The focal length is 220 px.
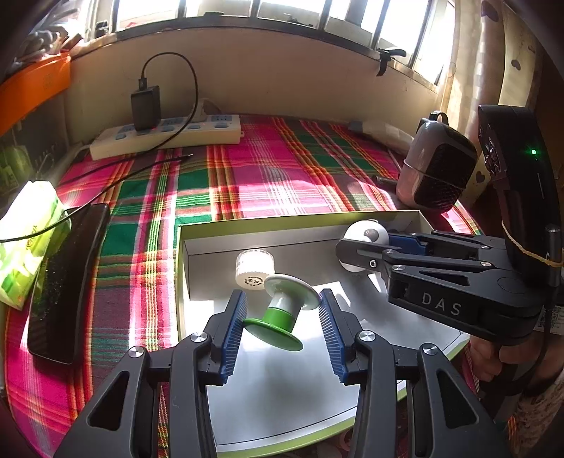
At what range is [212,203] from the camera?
0.209m

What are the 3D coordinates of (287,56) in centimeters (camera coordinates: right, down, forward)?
(1.1, -36.4, 31.7)

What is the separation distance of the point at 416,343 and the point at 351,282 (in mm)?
84

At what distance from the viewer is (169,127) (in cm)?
27.0

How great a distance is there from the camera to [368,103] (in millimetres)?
429

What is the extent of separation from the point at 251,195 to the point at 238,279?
11.1cm

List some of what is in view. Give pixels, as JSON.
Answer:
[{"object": "box", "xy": [183, 268]}]

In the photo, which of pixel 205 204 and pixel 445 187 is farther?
pixel 445 187

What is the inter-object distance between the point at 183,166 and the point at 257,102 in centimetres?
25.0

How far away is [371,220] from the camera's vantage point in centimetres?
17.5

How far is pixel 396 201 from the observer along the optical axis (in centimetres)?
27.9

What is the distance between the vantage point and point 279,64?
32.8 centimetres

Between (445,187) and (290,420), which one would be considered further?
(445,187)

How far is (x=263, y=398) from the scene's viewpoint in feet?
0.354

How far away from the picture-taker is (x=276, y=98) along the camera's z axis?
38.9 centimetres

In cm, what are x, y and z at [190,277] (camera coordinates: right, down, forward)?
(-6.9, 2.9, 15.3)

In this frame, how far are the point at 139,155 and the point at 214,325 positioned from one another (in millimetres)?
296

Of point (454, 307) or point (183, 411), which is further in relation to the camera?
point (454, 307)
